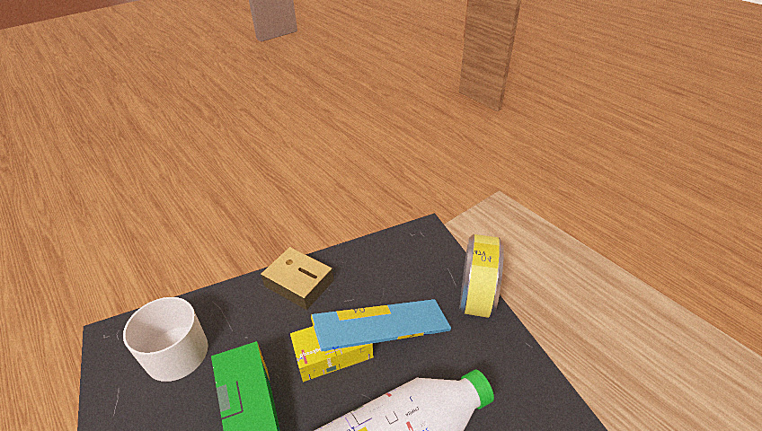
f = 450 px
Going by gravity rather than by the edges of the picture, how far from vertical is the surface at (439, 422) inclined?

56 deg

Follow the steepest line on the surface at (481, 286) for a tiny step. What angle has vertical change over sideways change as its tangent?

56 deg

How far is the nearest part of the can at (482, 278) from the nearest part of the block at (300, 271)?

14.8 centimeters

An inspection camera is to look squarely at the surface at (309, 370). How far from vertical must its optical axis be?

89 deg

